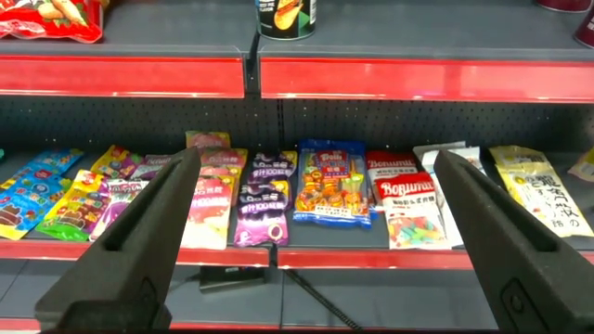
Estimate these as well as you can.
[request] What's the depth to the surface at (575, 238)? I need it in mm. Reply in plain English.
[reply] Around 620 millimeters.
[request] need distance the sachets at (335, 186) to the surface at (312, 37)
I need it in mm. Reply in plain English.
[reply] Straight line: 373 millimeters.
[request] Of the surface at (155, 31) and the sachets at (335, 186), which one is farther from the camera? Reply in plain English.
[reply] That would be the sachets at (335, 186).
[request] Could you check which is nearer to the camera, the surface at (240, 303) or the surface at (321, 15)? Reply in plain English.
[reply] I'd say the surface at (321, 15).
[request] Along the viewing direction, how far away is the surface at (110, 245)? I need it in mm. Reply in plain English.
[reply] Its depth is about 80 millimeters.
